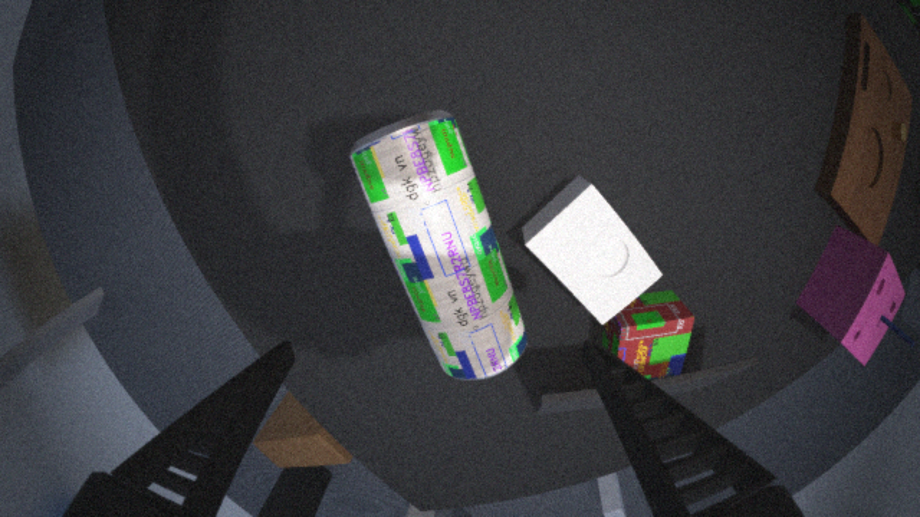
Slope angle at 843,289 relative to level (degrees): 90°
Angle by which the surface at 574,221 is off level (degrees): 0°
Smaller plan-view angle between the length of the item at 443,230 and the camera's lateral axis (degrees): 71°
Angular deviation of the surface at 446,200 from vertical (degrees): 56°
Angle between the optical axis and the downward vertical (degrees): 23°
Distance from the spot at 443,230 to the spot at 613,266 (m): 0.09 metres
